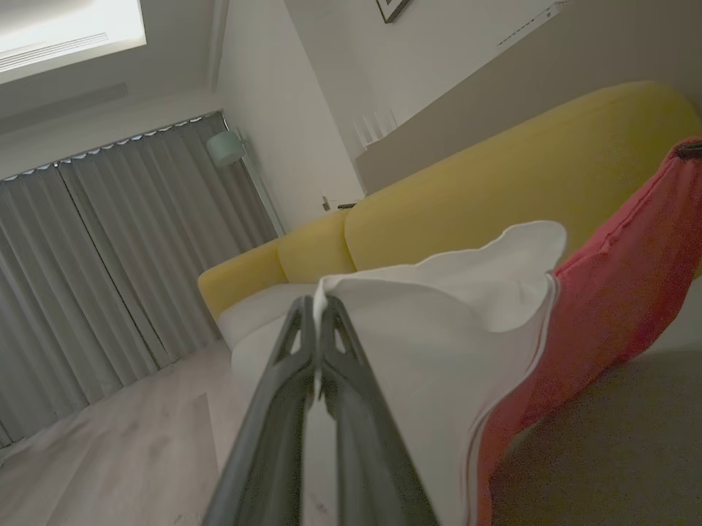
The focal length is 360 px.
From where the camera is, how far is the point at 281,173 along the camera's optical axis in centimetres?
280.7

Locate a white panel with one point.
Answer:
(423,341)

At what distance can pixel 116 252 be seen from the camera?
2.995 meters

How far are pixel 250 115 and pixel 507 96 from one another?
227.3 centimetres

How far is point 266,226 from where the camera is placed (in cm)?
358.1

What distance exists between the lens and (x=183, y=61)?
2872 mm

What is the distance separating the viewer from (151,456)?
1.467 m

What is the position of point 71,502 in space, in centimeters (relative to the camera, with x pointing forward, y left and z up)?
(131.1, 117.9, -101.6)

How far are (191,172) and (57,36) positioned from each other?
1401 mm

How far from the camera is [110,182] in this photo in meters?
3.005

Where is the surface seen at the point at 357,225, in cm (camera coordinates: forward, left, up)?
(147.4, -2.6, 15.3)

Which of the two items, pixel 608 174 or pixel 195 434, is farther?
pixel 195 434

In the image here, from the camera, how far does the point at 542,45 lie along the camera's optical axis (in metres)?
0.938

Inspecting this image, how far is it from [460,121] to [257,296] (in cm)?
161.6

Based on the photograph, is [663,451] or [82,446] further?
[82,446]

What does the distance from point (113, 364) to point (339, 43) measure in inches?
121.31

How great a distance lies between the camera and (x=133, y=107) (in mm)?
3075
